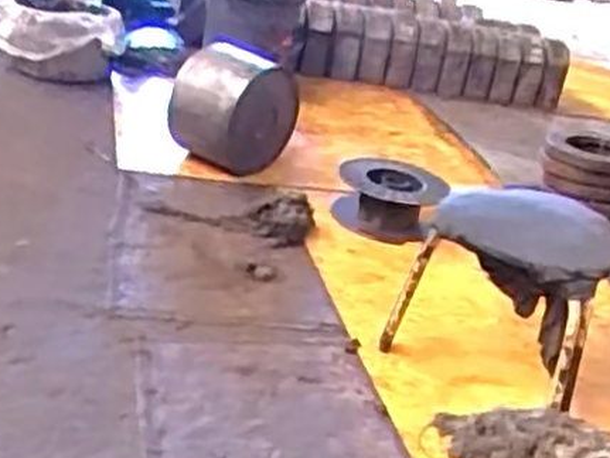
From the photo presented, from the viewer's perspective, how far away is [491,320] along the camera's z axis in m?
1.721

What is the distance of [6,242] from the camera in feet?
5.842

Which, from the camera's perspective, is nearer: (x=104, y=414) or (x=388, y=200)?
(x=104, y=414)

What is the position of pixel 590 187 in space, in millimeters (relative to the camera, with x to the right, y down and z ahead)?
(662, -97, 2177)

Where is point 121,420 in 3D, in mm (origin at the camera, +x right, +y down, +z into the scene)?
(-248, 259, 1290)

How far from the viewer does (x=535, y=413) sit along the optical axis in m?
1.321

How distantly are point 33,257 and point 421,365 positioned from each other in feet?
2.402

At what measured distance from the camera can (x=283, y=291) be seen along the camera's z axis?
68.43 inches

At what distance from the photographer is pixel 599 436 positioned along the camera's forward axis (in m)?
1.289

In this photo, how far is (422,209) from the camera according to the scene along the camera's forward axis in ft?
6.545

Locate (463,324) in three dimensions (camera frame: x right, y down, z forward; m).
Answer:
(0.285, 0.172, 1.697)

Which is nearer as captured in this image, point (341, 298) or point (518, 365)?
point (518, 365)

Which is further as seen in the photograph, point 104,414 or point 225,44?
point 225,44

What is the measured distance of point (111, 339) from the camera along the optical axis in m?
1.517

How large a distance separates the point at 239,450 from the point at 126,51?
1802 mm

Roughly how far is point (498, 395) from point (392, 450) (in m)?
0.201

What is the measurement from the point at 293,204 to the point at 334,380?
573mm

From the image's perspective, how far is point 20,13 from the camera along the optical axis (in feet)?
9.165

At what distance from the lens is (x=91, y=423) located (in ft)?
4.216

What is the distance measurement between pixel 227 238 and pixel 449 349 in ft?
1.877

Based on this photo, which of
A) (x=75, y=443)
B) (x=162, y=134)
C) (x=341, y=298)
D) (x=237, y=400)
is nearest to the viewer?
(x=75, y=443)

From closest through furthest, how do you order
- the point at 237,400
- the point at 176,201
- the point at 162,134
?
the point at 237,400 < the point at 176,201 < the point at 162,134

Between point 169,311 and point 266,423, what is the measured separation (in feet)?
1.219
